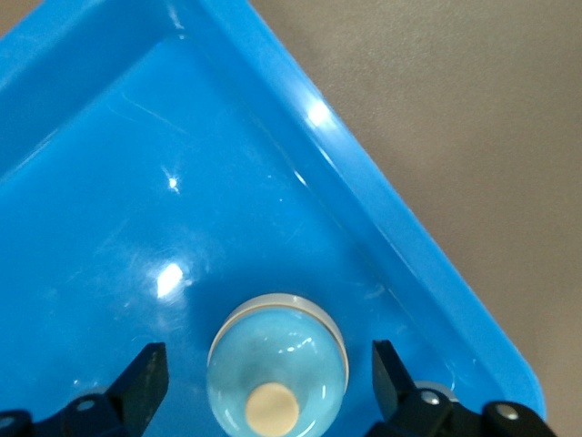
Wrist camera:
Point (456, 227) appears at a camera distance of 6.6 inches.
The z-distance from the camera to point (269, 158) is 6.5 inches.
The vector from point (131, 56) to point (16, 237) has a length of 4.1 inches.
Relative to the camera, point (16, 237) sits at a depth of 6.7 inches.
